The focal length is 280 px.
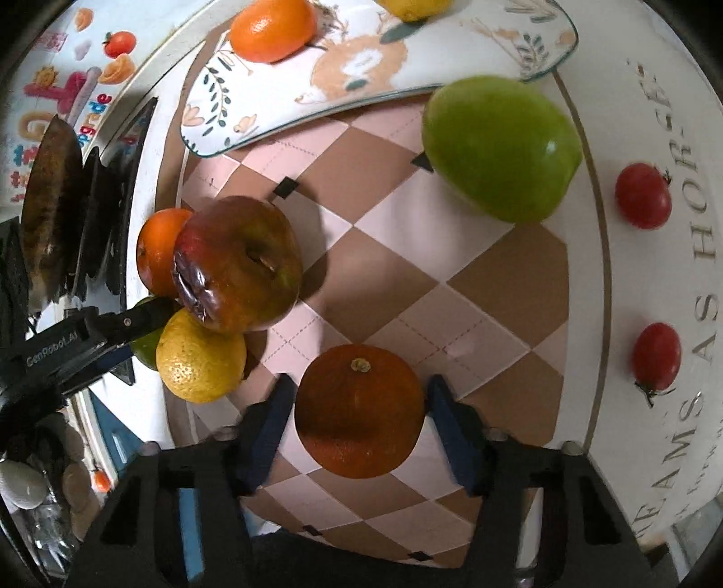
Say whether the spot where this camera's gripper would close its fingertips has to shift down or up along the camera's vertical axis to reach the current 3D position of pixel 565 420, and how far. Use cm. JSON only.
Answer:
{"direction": "down", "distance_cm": 1.8}

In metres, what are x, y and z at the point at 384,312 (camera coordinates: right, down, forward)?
(0.012, 0.003, 0.131)

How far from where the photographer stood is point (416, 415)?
92 millimetres

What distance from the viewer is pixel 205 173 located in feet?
0.584

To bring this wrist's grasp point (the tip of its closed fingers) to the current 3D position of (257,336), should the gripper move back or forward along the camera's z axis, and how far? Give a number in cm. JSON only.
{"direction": "forward", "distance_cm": 3.3}

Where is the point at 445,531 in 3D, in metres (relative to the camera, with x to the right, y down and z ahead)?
(0.053, 0.138, 0.124)

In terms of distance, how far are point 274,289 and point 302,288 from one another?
0.038 meters

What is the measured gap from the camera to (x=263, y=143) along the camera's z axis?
154 mm

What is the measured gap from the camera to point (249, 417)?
0.079 meters

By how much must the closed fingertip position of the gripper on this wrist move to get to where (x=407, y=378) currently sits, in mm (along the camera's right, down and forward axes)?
(16, -11, -33)

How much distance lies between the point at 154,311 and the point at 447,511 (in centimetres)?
21.5

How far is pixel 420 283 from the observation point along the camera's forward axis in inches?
4.89

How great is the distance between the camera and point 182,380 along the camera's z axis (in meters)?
0.121

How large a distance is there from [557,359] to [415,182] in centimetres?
10.6

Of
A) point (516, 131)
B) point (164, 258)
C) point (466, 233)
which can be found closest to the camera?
point (516, 131)

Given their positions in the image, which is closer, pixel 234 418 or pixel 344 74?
pixel 344 74

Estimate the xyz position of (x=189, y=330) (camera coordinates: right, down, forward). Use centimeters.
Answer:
(-8.8, 1.2, 12.5)

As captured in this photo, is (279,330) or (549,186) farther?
(279,330)

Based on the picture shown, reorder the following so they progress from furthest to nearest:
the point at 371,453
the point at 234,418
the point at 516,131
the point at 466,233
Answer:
the point at 234,418
the point at 466,233
the point at 371,453
the point at 516,131

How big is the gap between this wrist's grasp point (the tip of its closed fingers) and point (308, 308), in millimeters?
49

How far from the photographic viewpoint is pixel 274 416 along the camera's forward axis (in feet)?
0.284

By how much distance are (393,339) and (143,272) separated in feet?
0.536

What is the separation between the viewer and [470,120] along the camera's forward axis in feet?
0.218

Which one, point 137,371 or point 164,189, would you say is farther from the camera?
point 137,371

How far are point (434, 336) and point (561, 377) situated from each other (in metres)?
0.066

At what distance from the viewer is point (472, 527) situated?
0.118 metres

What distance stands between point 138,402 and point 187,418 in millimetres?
141
